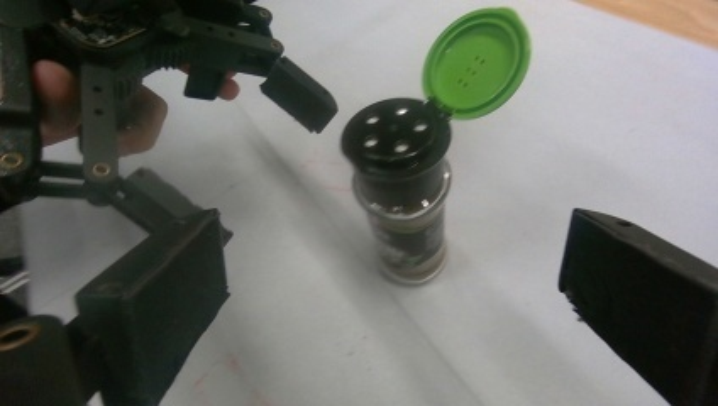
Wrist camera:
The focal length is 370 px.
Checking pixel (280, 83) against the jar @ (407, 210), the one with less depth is the jar @ (407, 210).
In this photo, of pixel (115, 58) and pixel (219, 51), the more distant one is pixel (219, 51).
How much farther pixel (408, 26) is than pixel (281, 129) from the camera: 4.9 cm.
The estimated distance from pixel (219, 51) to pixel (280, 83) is 3.3 cm.
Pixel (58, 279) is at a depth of 25.7 cm.
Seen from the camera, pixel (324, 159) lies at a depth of 27.7 cm.
